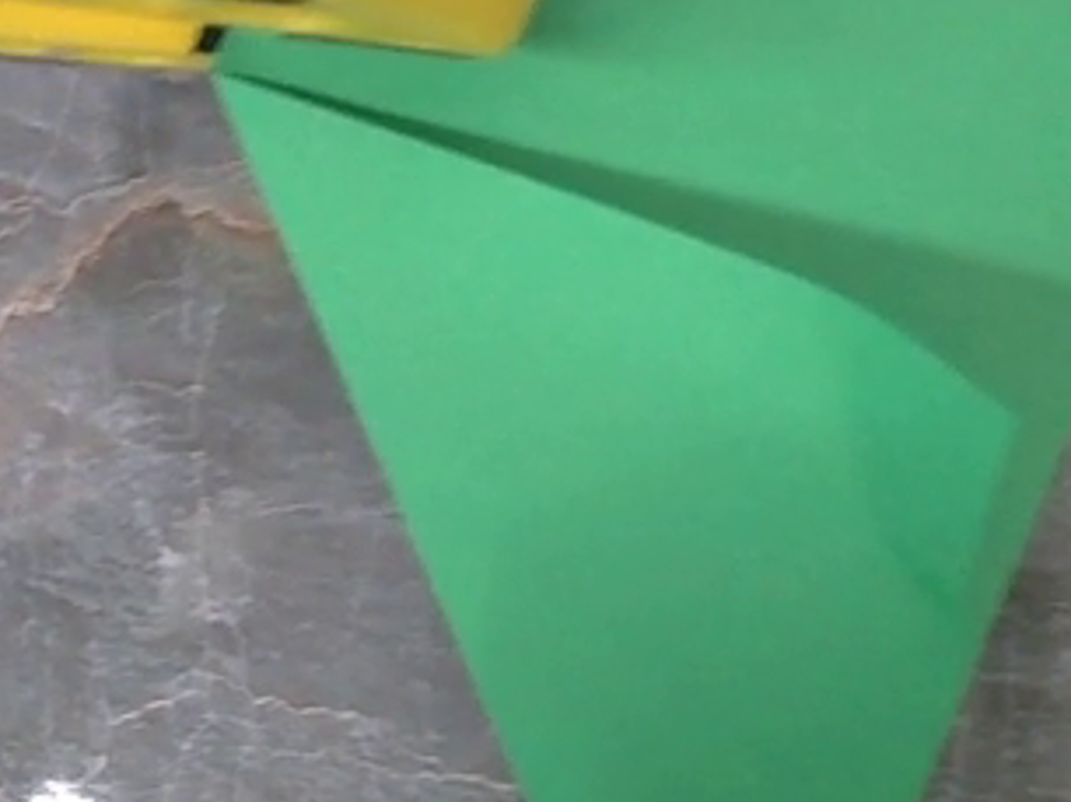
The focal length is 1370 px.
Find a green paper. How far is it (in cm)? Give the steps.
Location: (715, 299)
Opposite edges: (242, 134), (1051, 468)
Size in the image = sqrt((1051 - 242)^2 + (468 - 134)^2) = 875 px
Actual size: about 10.2 cm
Depth = focal length * actual size / size in the image = 1370 * 10.2 / 875 = 16.0 cm
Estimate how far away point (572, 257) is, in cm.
15.4
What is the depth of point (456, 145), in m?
0.160
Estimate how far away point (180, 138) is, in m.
0.175
